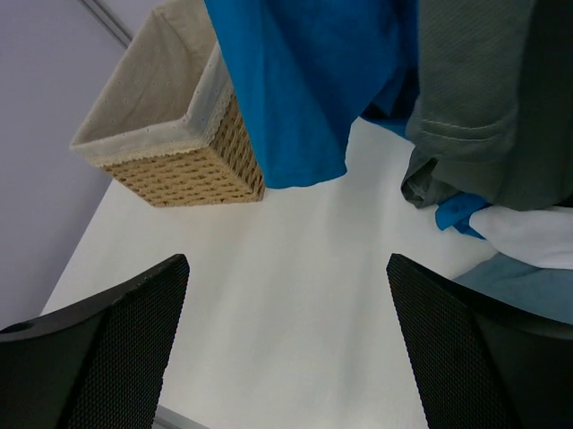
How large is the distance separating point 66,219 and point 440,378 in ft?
2.711

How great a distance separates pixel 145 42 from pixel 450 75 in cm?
66.5

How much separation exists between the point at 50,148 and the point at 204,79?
467 millimetres

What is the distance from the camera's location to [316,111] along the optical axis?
0.255 meters

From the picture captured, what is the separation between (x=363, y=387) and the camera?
35.9 centimetres

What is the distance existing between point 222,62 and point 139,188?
0.268m

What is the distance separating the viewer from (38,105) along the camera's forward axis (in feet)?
2.248

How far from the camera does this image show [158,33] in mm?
664

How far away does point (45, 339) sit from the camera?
2.65 inches

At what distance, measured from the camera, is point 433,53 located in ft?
0.426

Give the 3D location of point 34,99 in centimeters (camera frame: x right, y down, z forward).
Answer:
(-49.9, -23.2, 67.7)

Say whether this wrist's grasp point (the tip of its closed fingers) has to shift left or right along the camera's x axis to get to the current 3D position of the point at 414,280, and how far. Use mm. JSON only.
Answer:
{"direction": "right", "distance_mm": 45}

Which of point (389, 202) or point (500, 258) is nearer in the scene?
point (500, 258)

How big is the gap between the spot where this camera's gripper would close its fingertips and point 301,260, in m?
0.317

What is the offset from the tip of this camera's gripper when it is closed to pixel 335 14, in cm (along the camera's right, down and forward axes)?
(3.4, -16.3, 9.6)

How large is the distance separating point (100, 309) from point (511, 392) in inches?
3.73

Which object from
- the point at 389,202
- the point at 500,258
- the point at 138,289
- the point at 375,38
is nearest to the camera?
the point at 138,289

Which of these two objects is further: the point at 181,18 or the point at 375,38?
the point at 181,18

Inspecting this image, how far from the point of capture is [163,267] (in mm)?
128

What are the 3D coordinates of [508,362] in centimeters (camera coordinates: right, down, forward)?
(4.3, 2.9, 6.9)

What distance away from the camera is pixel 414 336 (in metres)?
0.121

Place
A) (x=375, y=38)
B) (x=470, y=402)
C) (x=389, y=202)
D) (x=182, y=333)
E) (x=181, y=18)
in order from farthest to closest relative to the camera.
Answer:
(x=181, y=18)
(x=182, y=333)
(x=389, y=202)
(x=375, y=38)
(x=470, y=402)

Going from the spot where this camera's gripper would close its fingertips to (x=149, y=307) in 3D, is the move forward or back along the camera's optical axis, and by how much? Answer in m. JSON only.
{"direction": "back", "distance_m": 0.038}

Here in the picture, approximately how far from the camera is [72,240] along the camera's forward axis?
29.68 inches

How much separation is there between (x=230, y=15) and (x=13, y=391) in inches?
8.25

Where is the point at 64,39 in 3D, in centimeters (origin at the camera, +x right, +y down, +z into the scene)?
(-46.7, -37.1, 71.8)

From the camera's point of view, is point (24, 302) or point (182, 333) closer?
point (182, 333)
